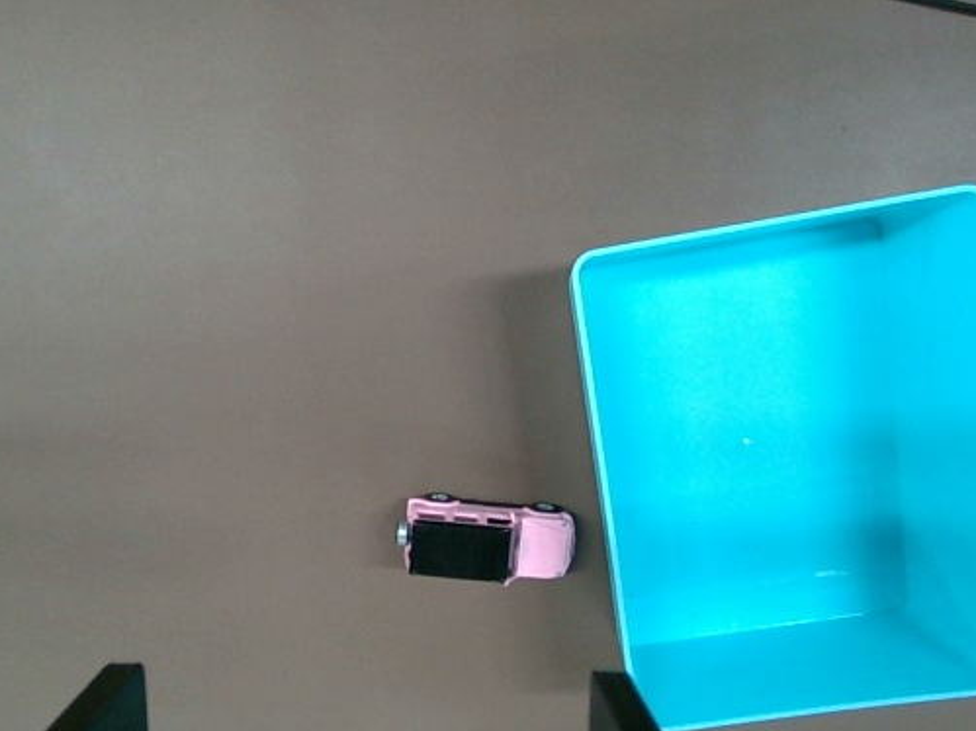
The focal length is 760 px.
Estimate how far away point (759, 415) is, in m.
0.543
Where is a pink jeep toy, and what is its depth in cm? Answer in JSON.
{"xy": [470, 540], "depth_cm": 53.4}
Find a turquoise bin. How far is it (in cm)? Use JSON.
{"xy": [793, 370], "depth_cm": 53.6}
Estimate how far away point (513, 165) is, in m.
0.519
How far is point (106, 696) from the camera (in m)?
0.134
